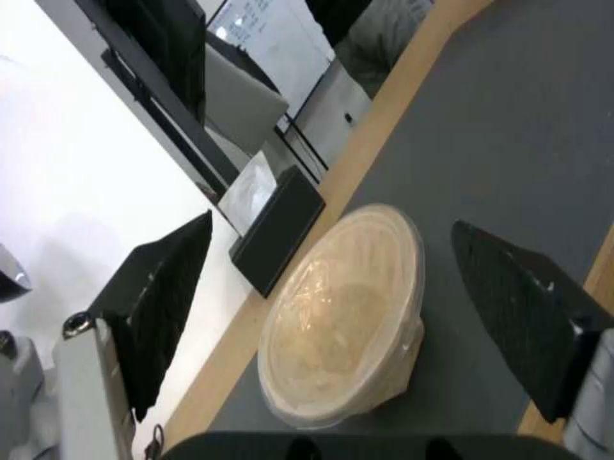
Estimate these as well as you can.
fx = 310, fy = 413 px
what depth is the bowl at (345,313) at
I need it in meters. The camera is 0.281 m from the bowl at (345,313).
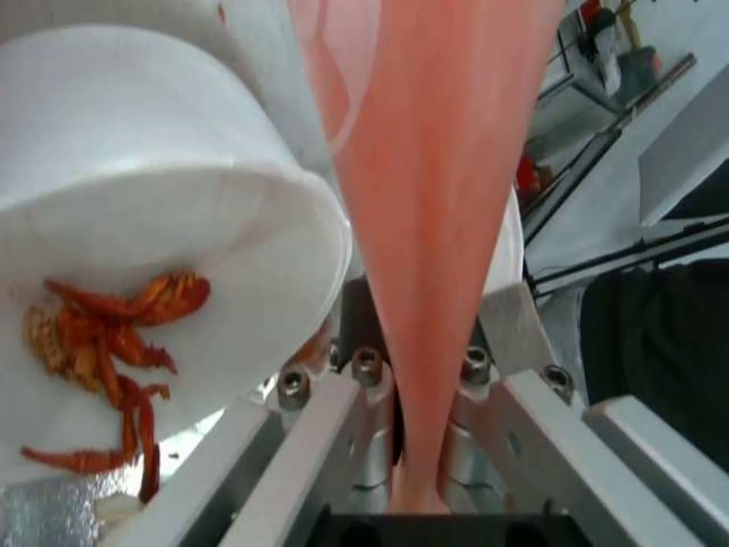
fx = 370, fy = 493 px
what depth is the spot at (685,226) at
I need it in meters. The camera is 1.224 m from the spot at (685,226).
